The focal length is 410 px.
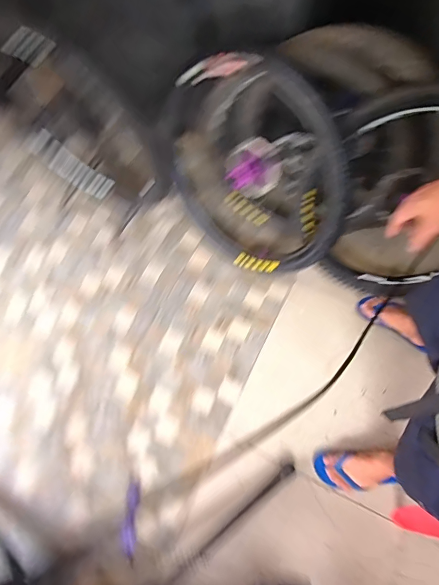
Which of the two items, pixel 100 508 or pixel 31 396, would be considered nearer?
pixel 100 508

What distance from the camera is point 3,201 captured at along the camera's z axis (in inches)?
73.51

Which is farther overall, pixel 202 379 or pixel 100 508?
pixel 202 379

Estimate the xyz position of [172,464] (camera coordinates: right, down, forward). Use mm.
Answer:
(-144, 530, 1288)

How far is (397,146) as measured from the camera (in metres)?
1.22

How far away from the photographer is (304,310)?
4.814ft

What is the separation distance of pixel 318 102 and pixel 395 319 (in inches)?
27.35

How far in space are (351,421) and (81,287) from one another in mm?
1061

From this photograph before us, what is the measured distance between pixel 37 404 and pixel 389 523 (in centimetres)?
115.2

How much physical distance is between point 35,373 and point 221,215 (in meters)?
0.87

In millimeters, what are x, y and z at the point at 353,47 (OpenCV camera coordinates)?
(352, -643, 1064)

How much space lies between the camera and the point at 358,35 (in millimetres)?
1047

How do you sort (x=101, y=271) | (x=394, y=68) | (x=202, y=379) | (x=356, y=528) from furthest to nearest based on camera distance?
(x=101, y=271) → (x=202, y=379) → (x=356, y=528) → (x=394, y=68)

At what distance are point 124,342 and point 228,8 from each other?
44.45 inches

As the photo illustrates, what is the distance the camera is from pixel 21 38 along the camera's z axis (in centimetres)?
108.1

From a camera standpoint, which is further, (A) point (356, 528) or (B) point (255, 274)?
(B) point (255, 274)

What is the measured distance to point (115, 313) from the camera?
1549 millimetres

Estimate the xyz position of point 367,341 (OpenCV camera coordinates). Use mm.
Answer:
(486, 160, 1341)

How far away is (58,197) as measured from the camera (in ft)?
5.85

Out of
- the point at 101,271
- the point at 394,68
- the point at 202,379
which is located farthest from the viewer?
the point at 101,271

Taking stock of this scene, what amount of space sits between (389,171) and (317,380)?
0.72 meters

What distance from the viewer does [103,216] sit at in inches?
65.42

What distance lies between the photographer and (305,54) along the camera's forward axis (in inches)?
43.53
